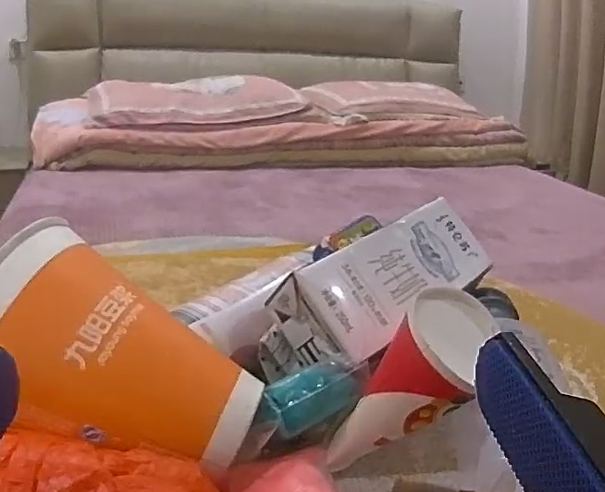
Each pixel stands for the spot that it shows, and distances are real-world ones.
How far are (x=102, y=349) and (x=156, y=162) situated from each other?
1460 millimetres

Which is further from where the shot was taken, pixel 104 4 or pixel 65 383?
pixel 104 4

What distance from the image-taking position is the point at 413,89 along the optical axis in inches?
82.53

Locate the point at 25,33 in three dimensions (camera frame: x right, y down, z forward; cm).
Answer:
(-115.2, -87.3, 206.1)

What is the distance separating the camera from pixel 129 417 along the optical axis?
0.191m

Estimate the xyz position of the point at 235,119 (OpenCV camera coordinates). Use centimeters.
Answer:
(-20.3, -38.3, 170.0)

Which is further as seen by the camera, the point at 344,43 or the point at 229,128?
the point at 344,43

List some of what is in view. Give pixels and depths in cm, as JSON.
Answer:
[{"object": "large orange paper cup", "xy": [112, 361], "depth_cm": 20.0}, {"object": "white carton", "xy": [389, 296], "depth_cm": 29.5}]

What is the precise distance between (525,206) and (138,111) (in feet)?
3.756

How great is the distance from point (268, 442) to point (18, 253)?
0.423 ft

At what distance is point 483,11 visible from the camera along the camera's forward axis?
2675 mm

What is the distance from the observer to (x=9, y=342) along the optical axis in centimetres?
18.9

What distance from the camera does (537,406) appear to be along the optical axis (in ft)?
0.284

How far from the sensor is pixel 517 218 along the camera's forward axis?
4.433 ft

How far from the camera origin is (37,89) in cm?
197.5

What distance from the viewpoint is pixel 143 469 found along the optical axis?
165 millimetres

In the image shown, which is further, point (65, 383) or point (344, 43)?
point (344, 43)

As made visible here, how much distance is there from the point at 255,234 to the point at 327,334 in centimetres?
88.0
